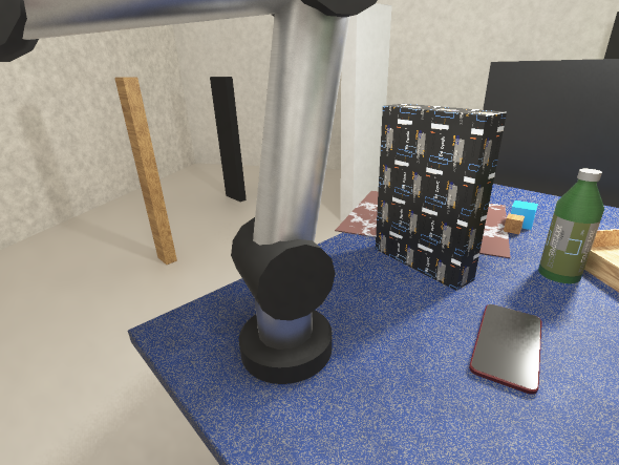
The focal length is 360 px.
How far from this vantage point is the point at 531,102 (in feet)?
3.557

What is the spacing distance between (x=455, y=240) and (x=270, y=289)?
35.1cm

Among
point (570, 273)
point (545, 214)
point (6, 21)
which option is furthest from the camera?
point (545, 214)

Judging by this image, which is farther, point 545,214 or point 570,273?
point 545,214

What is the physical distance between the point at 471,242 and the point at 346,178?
2.281m

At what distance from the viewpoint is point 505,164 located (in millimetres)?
1193

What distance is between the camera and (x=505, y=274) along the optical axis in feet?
2.148

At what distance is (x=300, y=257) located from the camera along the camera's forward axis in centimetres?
38.7

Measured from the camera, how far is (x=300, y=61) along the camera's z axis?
33.2 centimetres

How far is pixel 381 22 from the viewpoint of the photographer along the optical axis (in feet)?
8.170

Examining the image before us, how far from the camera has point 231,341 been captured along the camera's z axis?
518 millimetres

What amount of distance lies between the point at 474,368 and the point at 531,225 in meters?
0.519

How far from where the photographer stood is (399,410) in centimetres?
40.4

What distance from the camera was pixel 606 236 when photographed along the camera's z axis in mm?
724

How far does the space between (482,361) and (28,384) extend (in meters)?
1.833

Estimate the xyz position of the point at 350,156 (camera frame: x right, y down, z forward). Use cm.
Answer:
(31.3, -57.3, 272.4)

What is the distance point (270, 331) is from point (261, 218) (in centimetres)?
14.5

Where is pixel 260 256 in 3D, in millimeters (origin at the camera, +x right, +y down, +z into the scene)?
(-53, 26, 389)

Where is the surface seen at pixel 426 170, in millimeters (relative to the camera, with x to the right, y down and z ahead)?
(195, -103, 598)

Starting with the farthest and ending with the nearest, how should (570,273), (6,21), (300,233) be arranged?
(570,273) → (300,233) → (6,21)

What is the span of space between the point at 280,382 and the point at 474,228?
38.4cm
